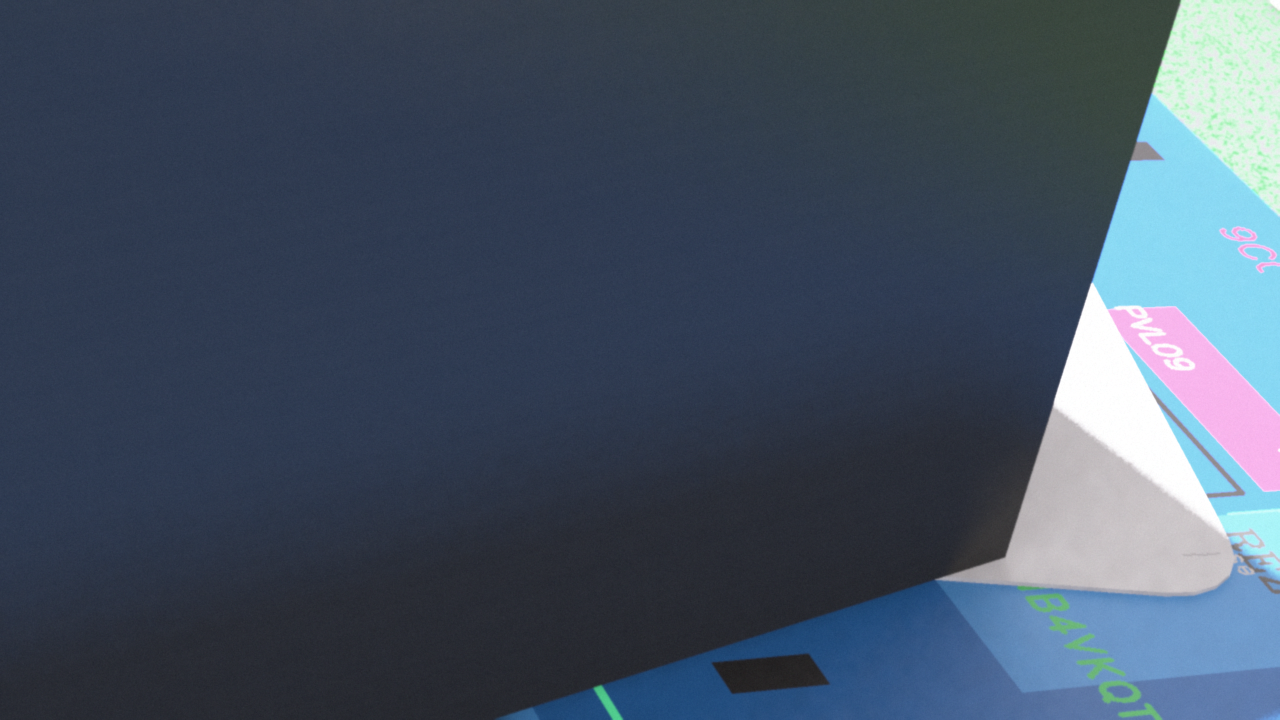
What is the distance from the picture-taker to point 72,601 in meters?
0.43

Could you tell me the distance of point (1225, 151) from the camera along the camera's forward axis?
8.224 ft

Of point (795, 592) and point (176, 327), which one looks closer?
point (176, 327)

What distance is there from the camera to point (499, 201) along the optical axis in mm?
445

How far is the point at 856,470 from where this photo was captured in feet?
1.73

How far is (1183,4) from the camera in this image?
272.3 cm

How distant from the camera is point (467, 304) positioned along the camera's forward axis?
45.2cm

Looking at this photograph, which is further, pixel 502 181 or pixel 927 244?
pixel 927 244

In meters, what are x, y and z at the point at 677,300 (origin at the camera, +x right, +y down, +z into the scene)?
(0.005, -0.008, 0.479)

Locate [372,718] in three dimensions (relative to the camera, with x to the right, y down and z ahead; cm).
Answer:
(-3.7, 5.0, 48.5)

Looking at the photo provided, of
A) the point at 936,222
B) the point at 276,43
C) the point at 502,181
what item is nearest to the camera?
the point at 276,43

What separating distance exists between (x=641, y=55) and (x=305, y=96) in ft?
0.17

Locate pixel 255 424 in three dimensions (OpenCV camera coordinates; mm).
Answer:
(-49, 8, 438)

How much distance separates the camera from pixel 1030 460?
558 mm

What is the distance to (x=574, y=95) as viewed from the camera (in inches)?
17.46

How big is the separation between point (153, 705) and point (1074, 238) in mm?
166

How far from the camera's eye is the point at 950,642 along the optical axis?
0.55 m

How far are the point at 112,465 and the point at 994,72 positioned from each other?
147mm

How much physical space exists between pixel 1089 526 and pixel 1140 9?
107 mm

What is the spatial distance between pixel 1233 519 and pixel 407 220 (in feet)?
0.69

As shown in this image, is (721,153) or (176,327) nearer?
(176,327)

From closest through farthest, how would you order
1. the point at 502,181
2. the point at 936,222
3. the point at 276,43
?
the point at 276,43, the point at 502,181, the point at 936,222
